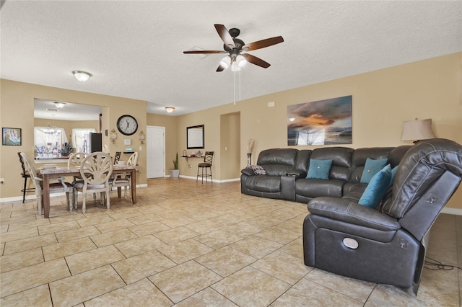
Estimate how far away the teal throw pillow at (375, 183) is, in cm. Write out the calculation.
Edge pixels: (390, 164), (365, 206)
Real size ≈ 38.9 cm
Size in the image = √((390 - 365)² + (206 - 164)²) = 49 px
Focal length ≈ 220 px
Depth = focal length × real size / size in the image = 220 × 38.9 / 49 = 174.7 cm
